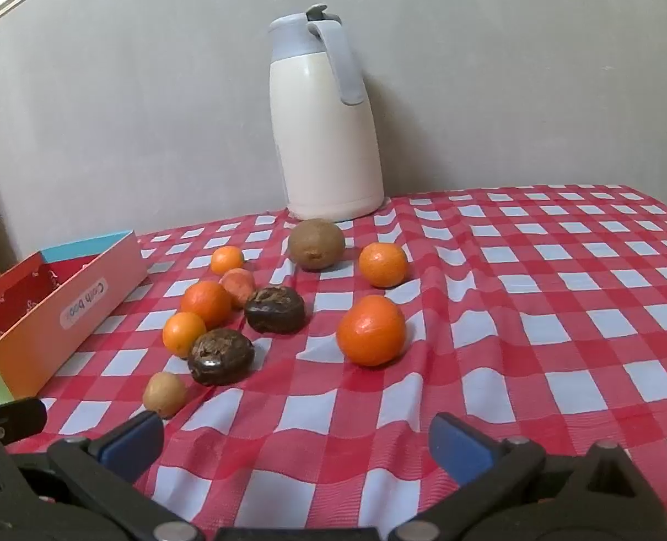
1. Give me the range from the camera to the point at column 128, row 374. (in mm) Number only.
257
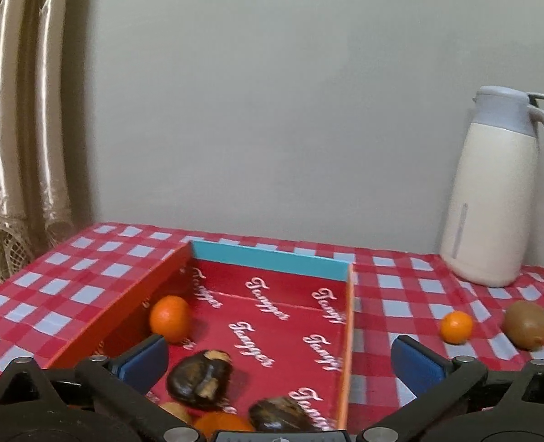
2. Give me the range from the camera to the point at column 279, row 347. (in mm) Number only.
268
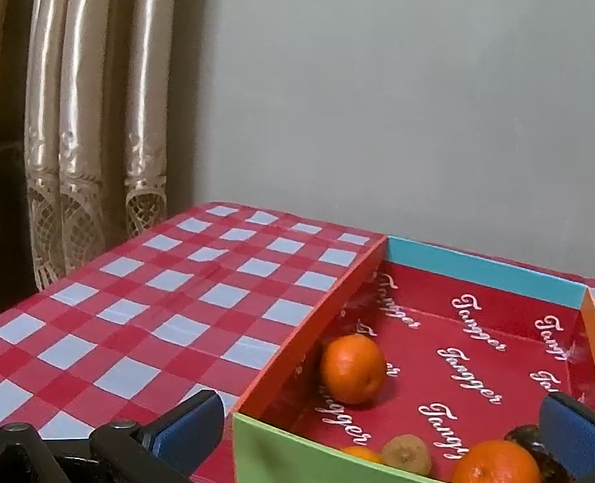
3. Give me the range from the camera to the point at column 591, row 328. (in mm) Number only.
269
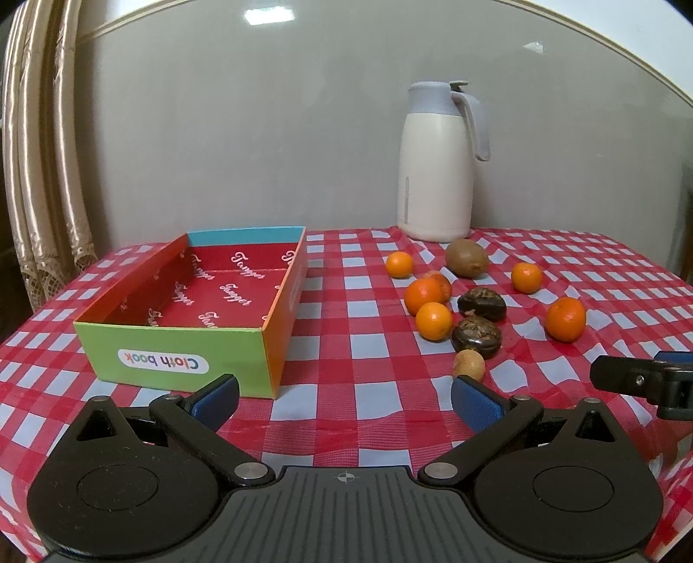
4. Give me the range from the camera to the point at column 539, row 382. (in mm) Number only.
205
